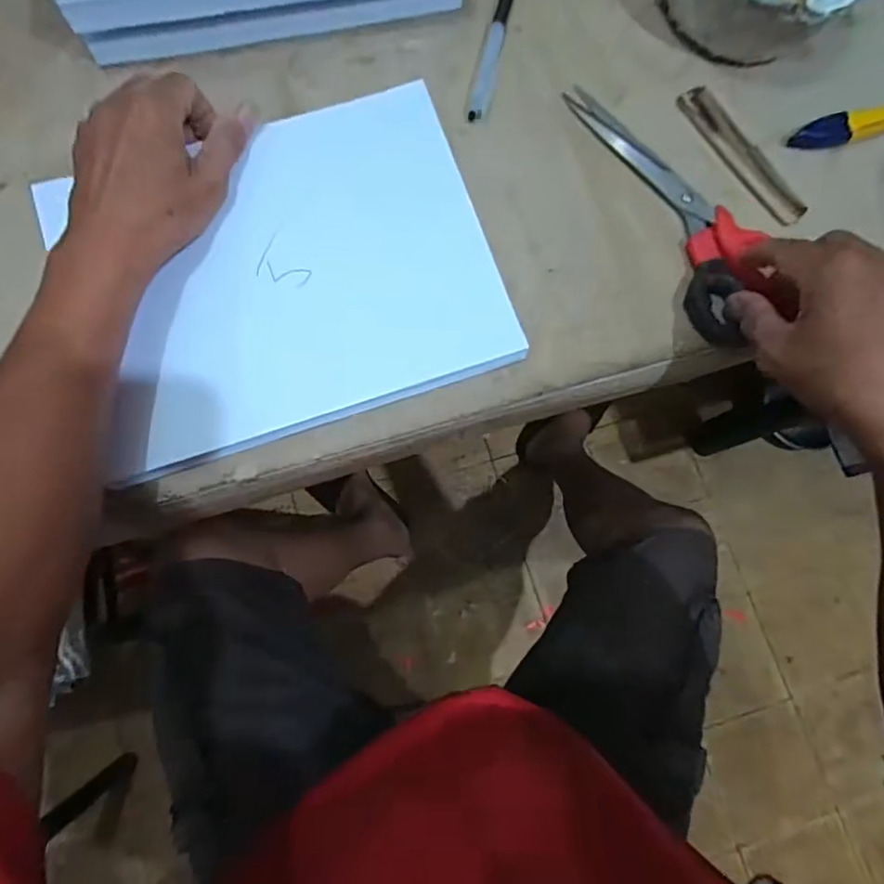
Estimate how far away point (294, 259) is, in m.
0.36
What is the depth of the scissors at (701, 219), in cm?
39.4
